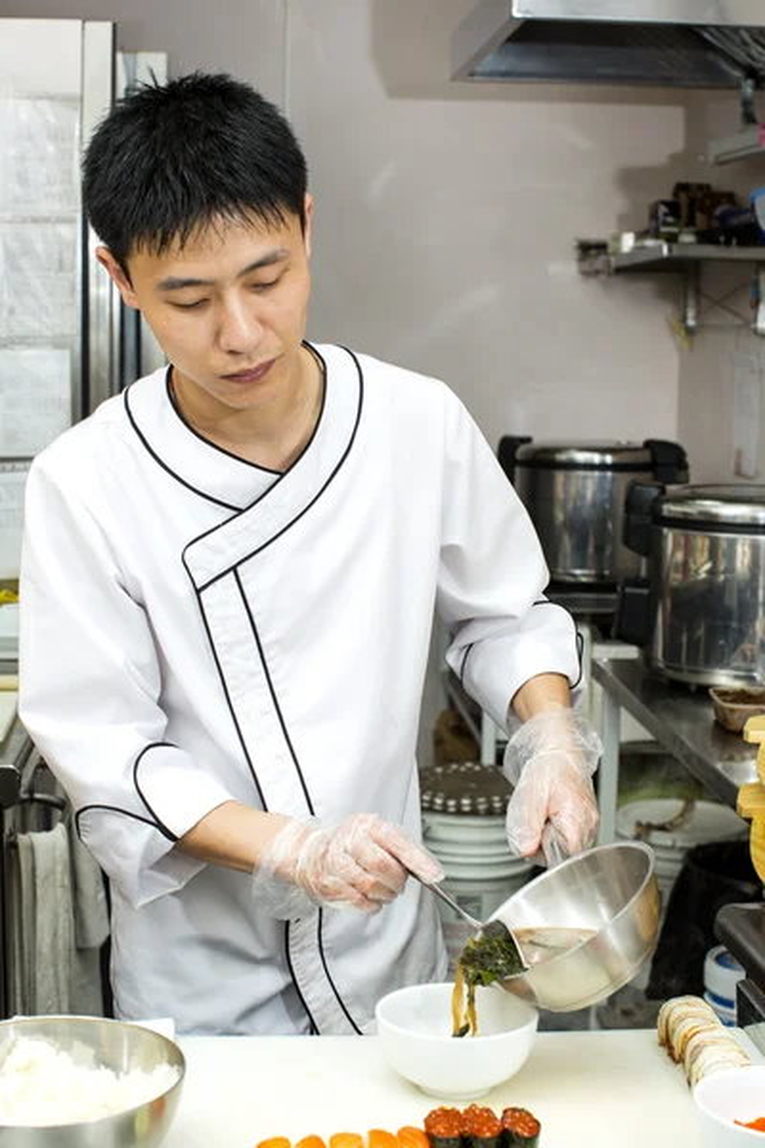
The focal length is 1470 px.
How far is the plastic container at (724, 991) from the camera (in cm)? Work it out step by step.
Opposite edges: (718, 945), (733, 1026)
Physical span ~ 12.7 cm
Span in the image = sqrt((733 - 718)**2 + (1026 - 945)**2) = 82 px
Depth = focal length * physical span / span in the image = 1470 * 12.7 / 82 = 227.7 cm
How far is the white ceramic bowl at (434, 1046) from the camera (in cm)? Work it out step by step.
Opposite edges: (377, 1034), (537, 1034)
Physical span ~ 13.1 cm
Span in the image = 537 - 377 = 160 px
Depth = focal length * physical span / span in the image = 1470 * 13.1 / 160 = 120.4 cm
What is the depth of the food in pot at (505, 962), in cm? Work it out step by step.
Opposite edges: (454, 1037), (581, 928)
Physical span ~ 14.4 cm
Span in the image = sqrt((581 - 454)**2 + (1037 - 928)**2) = 167 px
Depth = focal length * physical span / span in the image = 1470 * 14.4 / 167 = 126.8 cm
